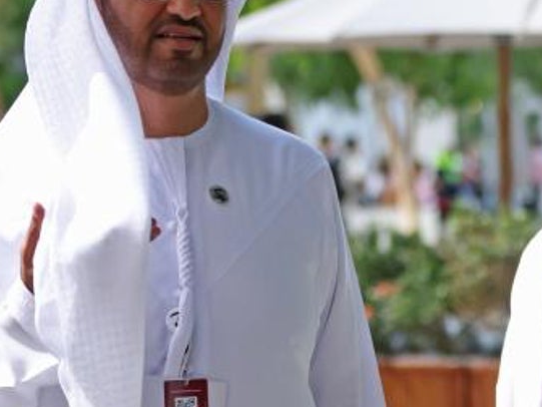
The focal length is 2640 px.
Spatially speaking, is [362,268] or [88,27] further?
[362,268]

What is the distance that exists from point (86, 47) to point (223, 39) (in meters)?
0.30

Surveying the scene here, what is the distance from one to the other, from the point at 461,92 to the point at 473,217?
3379cm

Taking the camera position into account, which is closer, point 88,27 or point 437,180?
point 88,27

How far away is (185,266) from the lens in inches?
161

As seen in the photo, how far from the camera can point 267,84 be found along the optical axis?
4669cm

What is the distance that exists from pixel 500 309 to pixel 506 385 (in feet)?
25.1

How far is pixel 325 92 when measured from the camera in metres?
47.4

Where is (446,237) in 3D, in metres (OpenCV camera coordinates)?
(0.96, 0.18, 14.47)

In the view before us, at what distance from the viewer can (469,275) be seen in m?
13.3

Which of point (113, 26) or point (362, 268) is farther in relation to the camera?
point (362, 268)

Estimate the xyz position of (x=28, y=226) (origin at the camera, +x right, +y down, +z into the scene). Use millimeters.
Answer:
(-369, 34, 4022)

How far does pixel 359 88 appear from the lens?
4953cm

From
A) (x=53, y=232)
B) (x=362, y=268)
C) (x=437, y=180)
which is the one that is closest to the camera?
(x=53, y=232)

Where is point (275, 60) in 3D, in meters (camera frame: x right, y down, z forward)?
(0.07, -2.42, 44.82)

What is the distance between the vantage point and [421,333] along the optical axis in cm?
1298

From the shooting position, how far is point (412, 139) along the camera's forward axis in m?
52.5

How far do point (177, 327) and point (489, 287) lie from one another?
9336mm

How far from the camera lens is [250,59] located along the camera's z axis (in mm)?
33349

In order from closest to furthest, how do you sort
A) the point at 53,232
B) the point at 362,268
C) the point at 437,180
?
the point at 53,232 < the point at 362,268 < the point at 437,180

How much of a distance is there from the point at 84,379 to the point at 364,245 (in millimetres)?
10134

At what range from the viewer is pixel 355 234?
15153 millimetres

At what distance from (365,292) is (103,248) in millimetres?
9400
